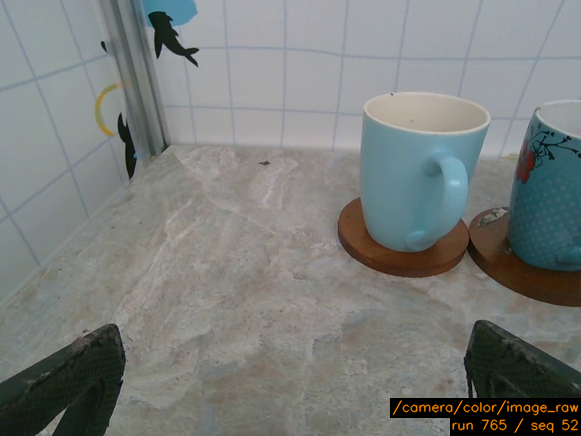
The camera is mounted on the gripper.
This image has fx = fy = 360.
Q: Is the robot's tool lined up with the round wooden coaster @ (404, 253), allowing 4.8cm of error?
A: No
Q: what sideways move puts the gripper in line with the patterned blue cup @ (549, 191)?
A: 16cm right
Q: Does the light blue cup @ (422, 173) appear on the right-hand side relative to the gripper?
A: Yes
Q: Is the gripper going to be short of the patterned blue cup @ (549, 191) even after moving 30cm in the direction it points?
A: No
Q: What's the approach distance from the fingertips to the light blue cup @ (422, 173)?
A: 14cm
